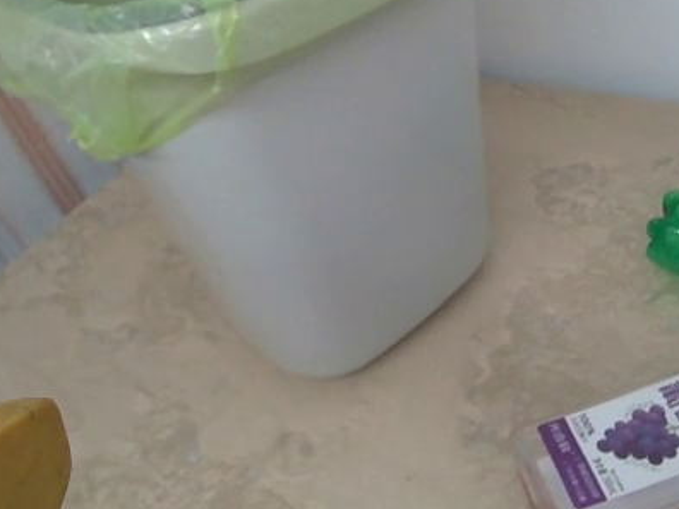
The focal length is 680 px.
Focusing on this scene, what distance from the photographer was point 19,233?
2.553ft

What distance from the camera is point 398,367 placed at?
0.492m

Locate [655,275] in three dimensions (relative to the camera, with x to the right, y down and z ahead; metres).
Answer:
(0.235, 0.016, 0.487)

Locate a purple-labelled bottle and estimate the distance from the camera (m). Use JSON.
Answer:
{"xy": [631, 456], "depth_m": 0.361}

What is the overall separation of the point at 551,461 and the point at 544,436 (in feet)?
0.050

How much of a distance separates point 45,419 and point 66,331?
55.5cm

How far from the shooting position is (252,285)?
0.419 metres

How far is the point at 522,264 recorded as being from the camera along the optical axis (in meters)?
0.530

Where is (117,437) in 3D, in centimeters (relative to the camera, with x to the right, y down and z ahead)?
(-15.9, 13.1, 51.6)

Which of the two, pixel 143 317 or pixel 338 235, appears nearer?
pixel 338 235

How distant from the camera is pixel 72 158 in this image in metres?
0.801

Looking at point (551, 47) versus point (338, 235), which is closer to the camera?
point (338, 235)

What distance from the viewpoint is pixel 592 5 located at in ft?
2.045

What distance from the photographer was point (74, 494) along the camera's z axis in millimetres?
491

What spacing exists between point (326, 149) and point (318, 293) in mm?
104

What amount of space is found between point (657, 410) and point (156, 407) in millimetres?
349

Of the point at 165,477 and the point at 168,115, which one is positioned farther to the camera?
the point at 165,477

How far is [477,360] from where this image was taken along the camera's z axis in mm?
478
